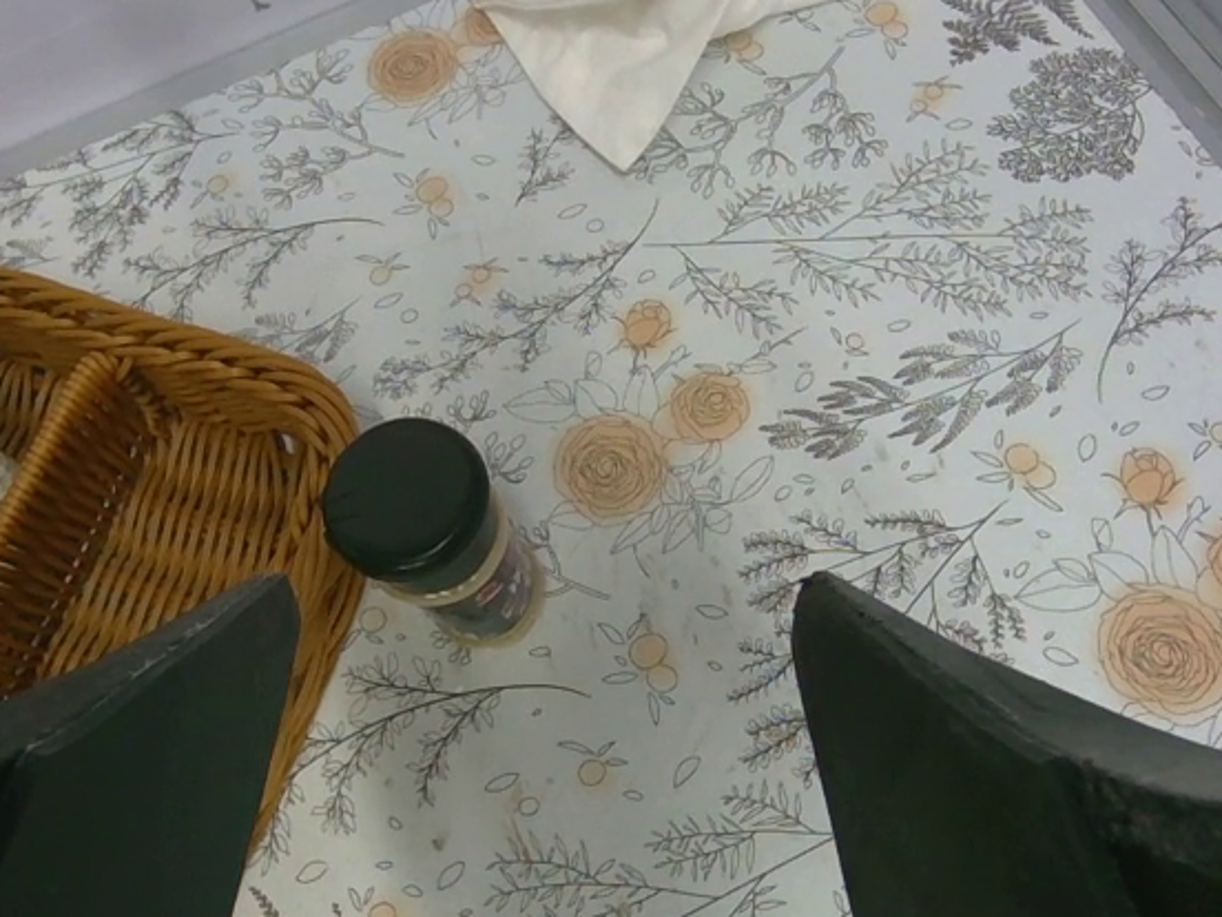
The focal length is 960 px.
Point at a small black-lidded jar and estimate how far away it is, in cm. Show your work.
Position in the image: (421, 528)
Endpoints: (386, 589), (489, 486)
Size in pixels = sqrt((489 - 386)^2 + (589 - 486)^2) = 146 px
Actual size: about 3.5 cm
Depth = focal length * actual size / size in pixels = 960 * 3.5 / 146 = 23.0 cm
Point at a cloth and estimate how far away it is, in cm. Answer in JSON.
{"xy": [609, 7], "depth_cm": 38.0}
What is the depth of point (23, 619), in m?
0.315
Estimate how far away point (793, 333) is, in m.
0.342
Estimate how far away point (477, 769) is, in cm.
30.7
